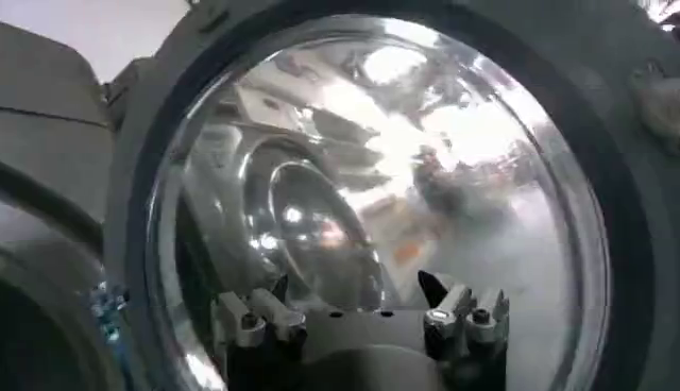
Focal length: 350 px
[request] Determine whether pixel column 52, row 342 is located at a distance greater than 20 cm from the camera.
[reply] yes
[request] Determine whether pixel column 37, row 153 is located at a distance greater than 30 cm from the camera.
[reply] yes
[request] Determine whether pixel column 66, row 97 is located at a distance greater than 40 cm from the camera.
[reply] yes
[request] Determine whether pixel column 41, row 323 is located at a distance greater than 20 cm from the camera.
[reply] yes
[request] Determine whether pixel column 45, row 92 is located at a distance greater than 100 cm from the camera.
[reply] no
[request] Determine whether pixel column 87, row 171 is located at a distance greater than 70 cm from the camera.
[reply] no
